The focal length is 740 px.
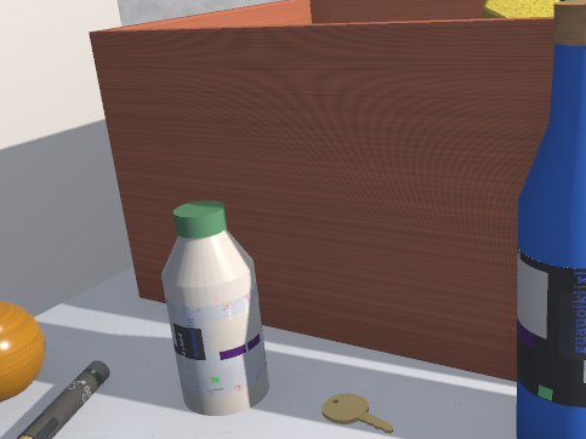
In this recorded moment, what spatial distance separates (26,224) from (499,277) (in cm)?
71.5

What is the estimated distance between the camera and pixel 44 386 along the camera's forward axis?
51.2 centimetres

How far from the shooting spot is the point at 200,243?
430mm

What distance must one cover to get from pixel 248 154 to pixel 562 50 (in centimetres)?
24.6

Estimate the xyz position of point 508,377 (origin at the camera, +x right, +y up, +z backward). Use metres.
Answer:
(0.136, -0.100, -0.455)

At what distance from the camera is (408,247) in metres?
0.47

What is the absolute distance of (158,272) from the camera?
610 mm

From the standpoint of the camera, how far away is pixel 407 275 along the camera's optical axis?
18.62 inches

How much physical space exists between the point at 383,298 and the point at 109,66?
0.882 feet

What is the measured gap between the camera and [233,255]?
43.7 cm

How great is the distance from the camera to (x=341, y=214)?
1.595ft

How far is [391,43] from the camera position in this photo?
1.397ft

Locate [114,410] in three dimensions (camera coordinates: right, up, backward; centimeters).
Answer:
(-11.3, -12.2, -47.3)
